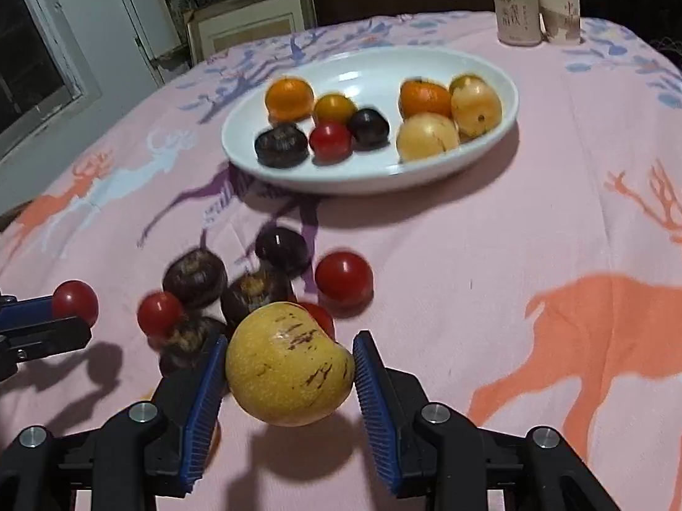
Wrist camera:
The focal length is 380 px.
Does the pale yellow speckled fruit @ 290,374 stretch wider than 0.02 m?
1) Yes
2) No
1
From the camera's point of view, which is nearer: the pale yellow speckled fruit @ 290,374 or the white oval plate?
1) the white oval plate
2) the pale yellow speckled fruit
2
